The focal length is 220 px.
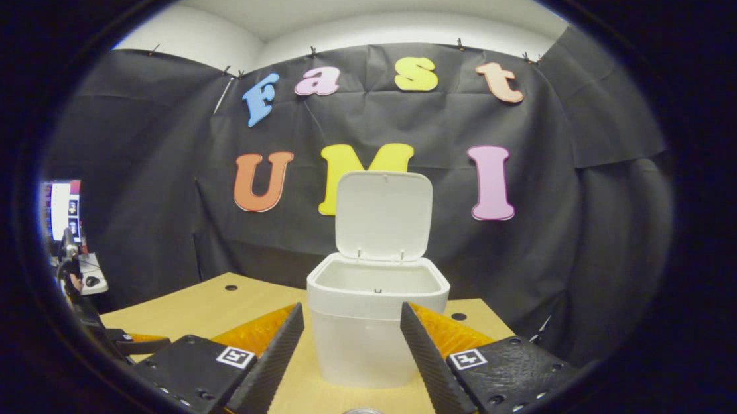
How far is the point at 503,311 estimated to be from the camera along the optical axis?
0.642 meters

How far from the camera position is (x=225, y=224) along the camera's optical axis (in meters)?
0.842

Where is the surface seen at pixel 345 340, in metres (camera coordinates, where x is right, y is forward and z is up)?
(-0.030, 0.246, -0.218)

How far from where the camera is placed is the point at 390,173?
1.354ft

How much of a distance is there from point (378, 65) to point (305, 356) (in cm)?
126.9

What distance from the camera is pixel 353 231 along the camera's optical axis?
0.438 m

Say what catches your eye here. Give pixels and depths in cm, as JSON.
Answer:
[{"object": "white plastic bin", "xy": [375, 326], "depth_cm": 24.0}]

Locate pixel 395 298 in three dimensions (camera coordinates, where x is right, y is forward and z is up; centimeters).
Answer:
(3.4, 23.6, -12.6)

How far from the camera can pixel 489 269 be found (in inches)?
26.46

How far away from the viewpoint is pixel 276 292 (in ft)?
2.365

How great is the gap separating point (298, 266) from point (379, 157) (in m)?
0.577

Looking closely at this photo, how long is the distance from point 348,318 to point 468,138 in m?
0.769

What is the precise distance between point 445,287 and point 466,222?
0.496 meters

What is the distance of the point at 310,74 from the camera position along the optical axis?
0.840 metres

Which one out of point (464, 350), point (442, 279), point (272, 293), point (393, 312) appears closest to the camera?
point (464, 350)

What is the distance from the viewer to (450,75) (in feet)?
2.352

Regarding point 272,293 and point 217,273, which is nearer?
point 272,293

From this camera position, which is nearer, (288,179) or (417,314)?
(417,314)
